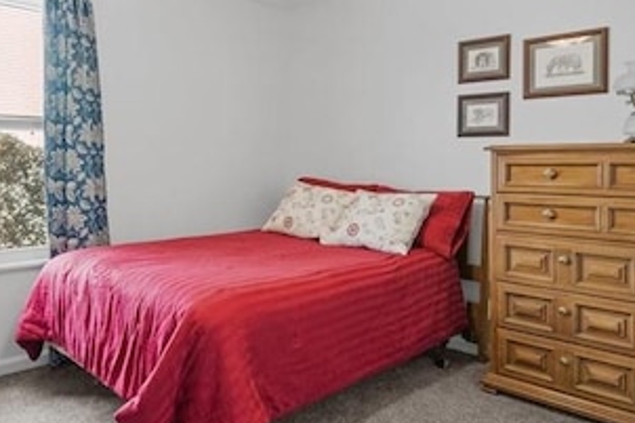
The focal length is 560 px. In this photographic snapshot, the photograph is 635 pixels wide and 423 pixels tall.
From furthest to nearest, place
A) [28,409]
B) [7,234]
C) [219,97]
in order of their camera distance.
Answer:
[219,97]
[7,234]
[28,409]

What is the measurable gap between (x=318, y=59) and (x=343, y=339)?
99.0 inches

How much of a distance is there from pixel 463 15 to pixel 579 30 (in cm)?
69

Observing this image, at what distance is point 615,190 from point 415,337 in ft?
3.73

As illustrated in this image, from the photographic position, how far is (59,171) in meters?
3.05

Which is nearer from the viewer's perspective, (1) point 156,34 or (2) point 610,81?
(2) point 610,81

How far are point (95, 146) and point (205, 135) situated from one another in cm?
92

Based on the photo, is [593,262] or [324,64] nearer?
[593,262]

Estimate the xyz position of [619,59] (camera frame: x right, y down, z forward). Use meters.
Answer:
(1.52, -0.78, 2.99)

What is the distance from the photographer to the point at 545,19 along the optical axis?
3.22 meters

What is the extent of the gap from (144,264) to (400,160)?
1.97 m

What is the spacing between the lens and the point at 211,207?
401 cm

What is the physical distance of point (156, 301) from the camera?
2.12 metres

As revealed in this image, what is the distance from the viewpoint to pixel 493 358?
2953mm

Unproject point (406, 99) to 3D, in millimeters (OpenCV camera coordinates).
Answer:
(580, -762, 3820)

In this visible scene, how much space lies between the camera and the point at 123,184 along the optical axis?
3440mm

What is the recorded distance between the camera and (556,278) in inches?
108

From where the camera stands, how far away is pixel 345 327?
249cm

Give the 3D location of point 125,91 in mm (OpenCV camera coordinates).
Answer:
(-1233, -767, 3416)

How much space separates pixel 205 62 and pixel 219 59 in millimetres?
146

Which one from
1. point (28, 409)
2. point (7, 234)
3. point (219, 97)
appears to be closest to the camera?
point (28, 409)

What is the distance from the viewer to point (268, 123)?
4416mm
